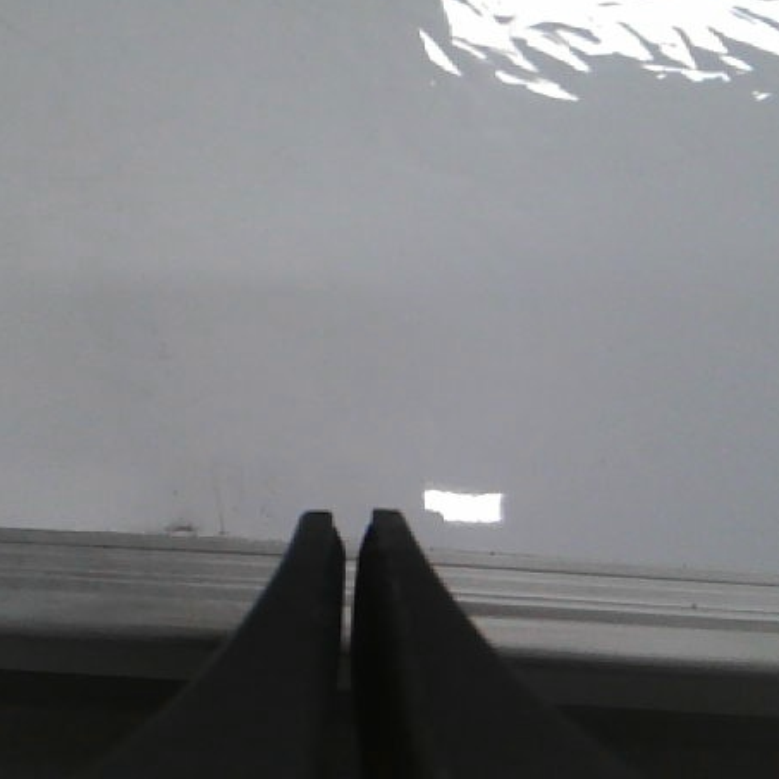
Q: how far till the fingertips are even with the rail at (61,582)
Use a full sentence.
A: The remaining forward travel before the fingers are even with the rail at (61,582) is 0.042 metres.
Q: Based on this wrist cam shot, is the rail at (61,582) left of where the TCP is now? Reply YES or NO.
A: YES
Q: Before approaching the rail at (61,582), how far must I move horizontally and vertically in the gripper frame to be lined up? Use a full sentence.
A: To line the gripper up with the rail at (61,582) in its own frame, it should move 0.055 metres left and 0.032 metres down.
